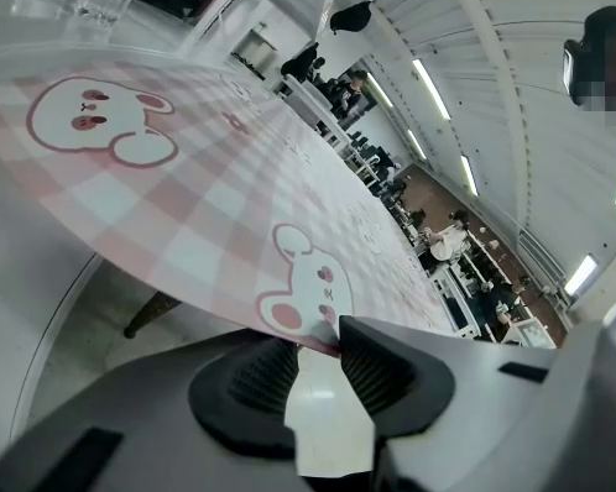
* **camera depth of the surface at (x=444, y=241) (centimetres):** 232
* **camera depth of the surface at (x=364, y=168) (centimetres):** 416
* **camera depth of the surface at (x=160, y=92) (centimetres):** 9
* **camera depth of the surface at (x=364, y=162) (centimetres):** 405
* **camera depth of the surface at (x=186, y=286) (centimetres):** 7
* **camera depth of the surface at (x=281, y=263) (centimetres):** 11
